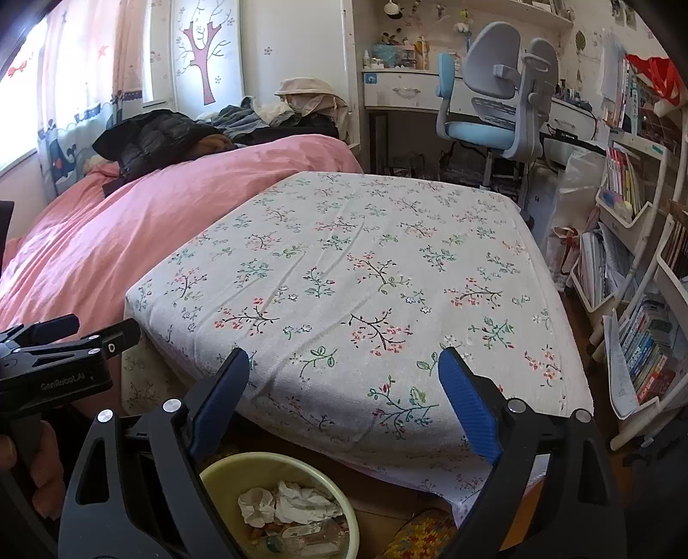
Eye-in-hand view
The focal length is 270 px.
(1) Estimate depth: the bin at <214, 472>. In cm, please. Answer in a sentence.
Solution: The distance from the camera to the bin at <214, 472> is 24.3 centimetres.
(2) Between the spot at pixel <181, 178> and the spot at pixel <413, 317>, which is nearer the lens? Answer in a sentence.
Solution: Checking the spot at pixel <413, 317> against the spot at pixel <181, 178>, the one with less depth is the spot at pixel <413, 317>.
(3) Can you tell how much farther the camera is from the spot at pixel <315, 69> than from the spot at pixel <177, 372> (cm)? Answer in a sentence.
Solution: Subtracting the depth of the spot at pixel <177, 372> from that of the spot at pixel <315, 69> gives 69.3 centimetres.
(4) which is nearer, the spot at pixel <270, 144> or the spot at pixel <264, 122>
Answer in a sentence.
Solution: Comparing how far the spot at pixel <270, 144> and the spot at pixel <264, 122> are from the camera, the nearer is the spot at pixel <270, 144>.
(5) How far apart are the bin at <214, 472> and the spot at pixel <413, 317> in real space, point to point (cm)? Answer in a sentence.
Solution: The bin at <214, 472> and the spot at pixel <413, 317> are 31.2 centimetres apart.
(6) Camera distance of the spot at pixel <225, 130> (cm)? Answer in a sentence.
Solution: The scene depth at the spot at pixel <225, 130> is 94.0 centimetres.
